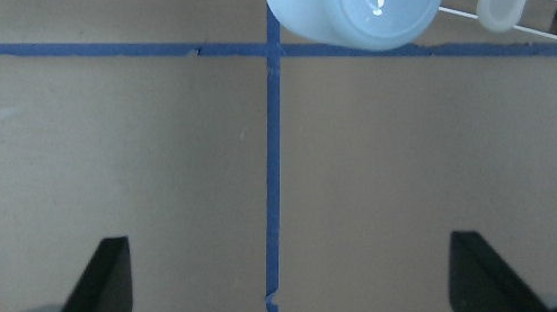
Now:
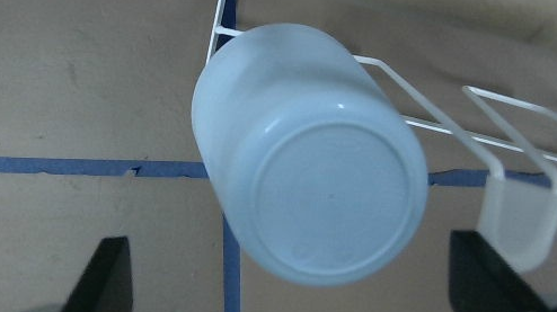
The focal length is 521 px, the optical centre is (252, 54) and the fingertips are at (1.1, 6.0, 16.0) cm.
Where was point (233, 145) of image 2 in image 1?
out of view
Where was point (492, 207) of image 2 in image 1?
out of view
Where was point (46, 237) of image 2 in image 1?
[122, 109]
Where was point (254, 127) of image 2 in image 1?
out of view
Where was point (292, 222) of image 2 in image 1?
[364, 4]
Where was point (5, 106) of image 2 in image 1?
[89, 0]
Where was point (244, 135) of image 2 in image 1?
out of view
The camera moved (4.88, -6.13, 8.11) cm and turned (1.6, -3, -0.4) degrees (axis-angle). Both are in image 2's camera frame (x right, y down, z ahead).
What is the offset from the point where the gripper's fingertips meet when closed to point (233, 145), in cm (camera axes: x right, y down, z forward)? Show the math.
Match in image 1: out of view, so can't triangulate
Depth ≈ 14.5 cm
Right of the camera = (x − centre x) × depth / focal length = (233 − 252) × 14.5 / 521 = -0.5 cm
Down from the camera = (y − centre y) × depth / focal length = (145 − 54) × 14.5 / 521 = 2.5 cm
From the fingertips = (right, down, depth) − fingertips = (-0.5, 2.5, 14.5) − (1.1, 6.0, 16.0) = (-1.6, -3.5, -1.5) cm
If I closed now, would that point be between the fingertips? no
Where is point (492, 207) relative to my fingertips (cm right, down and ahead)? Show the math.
Match in image 1: out of view, so can't triangulate
Depth ≈ 14.1 cm
Right of the camera = (x − centre x) × depth / focal length = (492 − 252) × 14.1 / 521 = 6.5 cm
Down from the camera = (y − centre y) × depth / focal length = (207 − 54) × 14.1 / 521 = 4.1 cm
From the fingertips = (right, down, depth) − fingertips = (6.5, 4.1, 14.1) − (1.1, 6.0, 16.0) = (5.4, -1.9, -1.9) cm
If I closed now, would that point be between the fingertips? no
